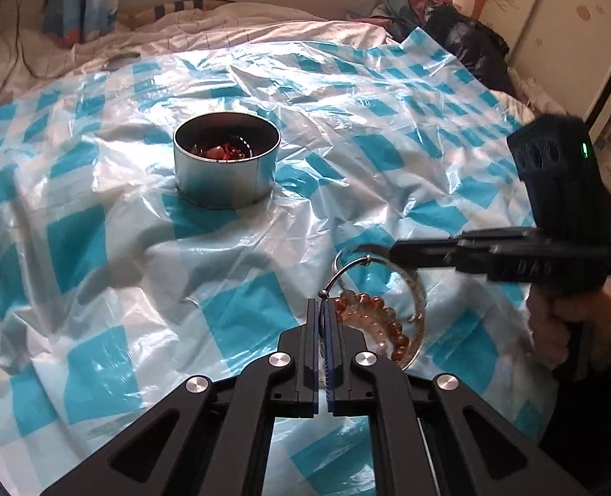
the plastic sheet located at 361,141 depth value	294 mm.
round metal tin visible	Yes.
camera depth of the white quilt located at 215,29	559 mm.
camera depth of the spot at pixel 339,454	109 mm.
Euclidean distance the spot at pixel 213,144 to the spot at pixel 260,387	245 mm.
